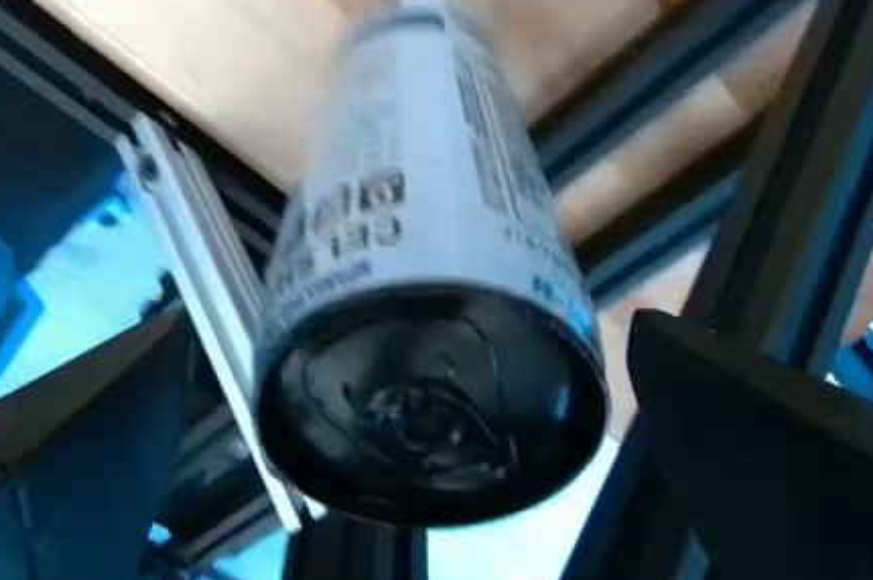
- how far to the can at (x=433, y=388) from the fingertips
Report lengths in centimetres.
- 0.8 cm
